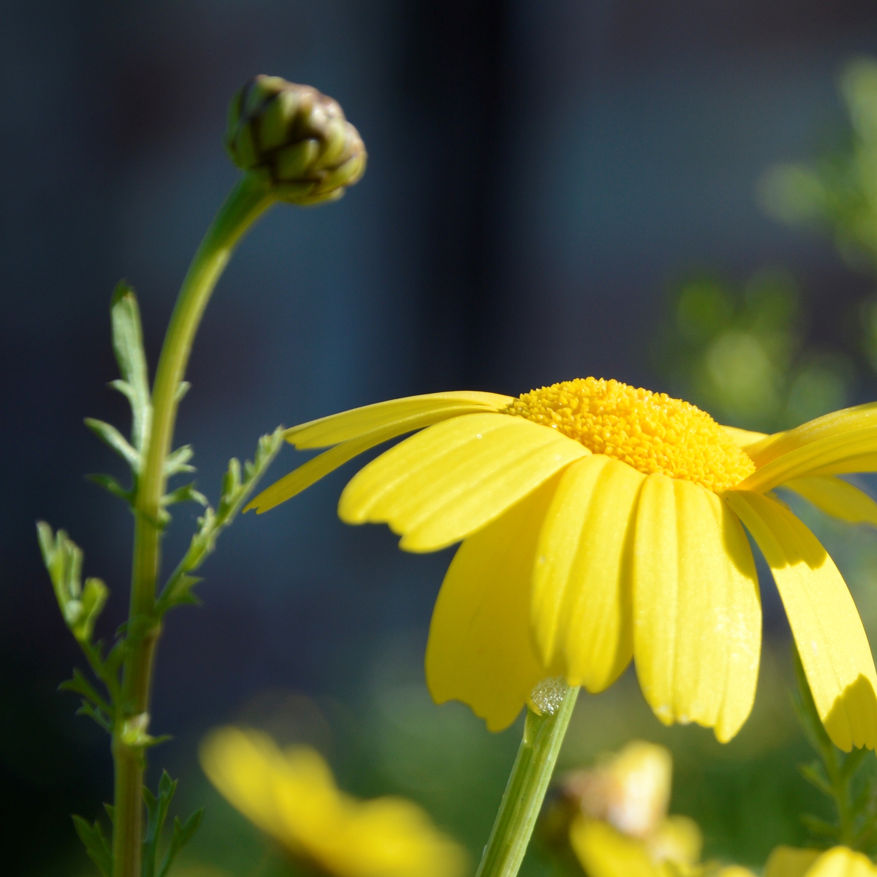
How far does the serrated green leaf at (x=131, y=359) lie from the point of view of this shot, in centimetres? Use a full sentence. From where the picture was taken, the serrated green leaf at (x=131, y=359) is about 10.1 centimetres away.
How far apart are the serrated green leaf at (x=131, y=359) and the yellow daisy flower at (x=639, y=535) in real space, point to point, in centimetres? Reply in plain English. Straight-line distance, the serrated green leaf at (x=131, y=359) to the yellow daisy flower at (x=639, y=535): 3.4 centimetres.
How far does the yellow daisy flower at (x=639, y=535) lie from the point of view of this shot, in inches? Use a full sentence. The camera sees the yellow daisy flower at (x=639, y=535) at a depth of 3.6 inches.
